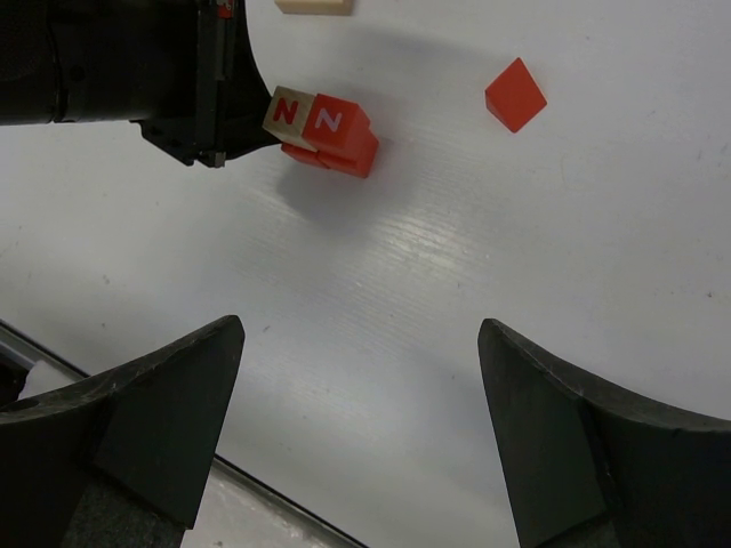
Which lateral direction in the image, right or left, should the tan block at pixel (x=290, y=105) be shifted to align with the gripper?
right
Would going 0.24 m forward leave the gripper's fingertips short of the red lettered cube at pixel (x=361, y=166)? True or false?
false
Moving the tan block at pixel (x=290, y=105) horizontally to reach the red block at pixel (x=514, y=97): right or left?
right
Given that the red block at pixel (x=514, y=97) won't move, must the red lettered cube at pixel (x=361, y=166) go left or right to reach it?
right
